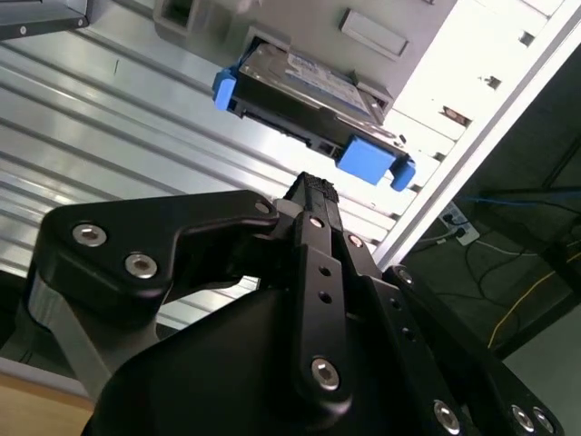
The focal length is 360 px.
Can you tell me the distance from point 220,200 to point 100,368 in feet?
0.182

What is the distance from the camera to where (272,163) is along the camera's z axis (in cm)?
37.3

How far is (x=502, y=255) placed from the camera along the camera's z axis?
4.663 ft

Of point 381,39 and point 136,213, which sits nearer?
point 136,213

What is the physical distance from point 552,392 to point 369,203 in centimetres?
160.9

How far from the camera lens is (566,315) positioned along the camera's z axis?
1.505m

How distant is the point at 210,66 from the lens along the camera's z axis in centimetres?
32.3

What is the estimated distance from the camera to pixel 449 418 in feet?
0.222

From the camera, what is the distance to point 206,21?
0.299 meters

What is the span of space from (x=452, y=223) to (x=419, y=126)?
3.618 ft

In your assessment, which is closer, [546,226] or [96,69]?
[96,69]

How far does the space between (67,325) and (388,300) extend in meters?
0.076

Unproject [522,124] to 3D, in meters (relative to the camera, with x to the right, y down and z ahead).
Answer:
(0.736, -0.285, 1.123)

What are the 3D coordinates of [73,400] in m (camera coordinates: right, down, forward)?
(-0.511, 0.437, 0.841)

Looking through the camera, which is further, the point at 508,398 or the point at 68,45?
the point at 68,45

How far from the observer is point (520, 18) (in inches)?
11.59

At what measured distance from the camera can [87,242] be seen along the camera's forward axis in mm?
72
